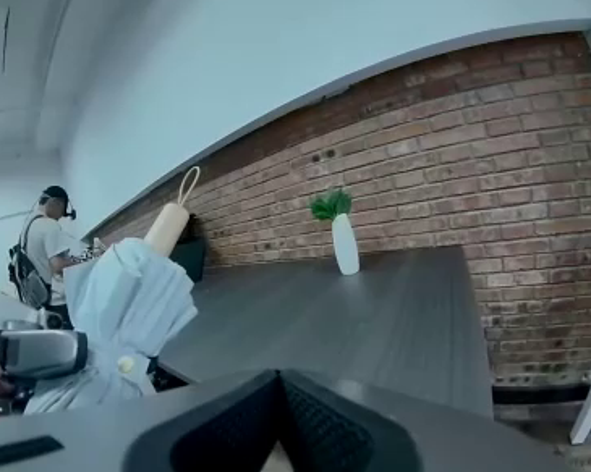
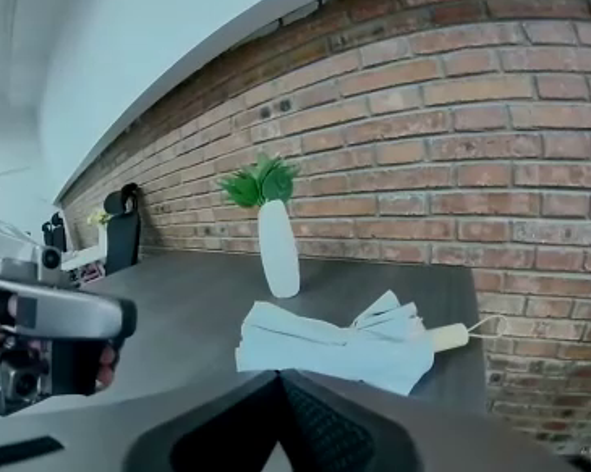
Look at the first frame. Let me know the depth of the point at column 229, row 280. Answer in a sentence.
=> The camera is 115.7 centimetres from the point at column 229, row 280.
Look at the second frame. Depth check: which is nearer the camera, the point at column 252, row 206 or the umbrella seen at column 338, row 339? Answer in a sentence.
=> That would be the umbrella seen at column 338, row 339.
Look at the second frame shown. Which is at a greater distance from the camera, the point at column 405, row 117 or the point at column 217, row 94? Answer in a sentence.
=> The point at column 217, row 94 is deeper.
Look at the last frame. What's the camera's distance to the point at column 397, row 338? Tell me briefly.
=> Maybe 23.9 centimetres.
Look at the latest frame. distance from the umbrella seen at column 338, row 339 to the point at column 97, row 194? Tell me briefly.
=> ~225.7 centimetres
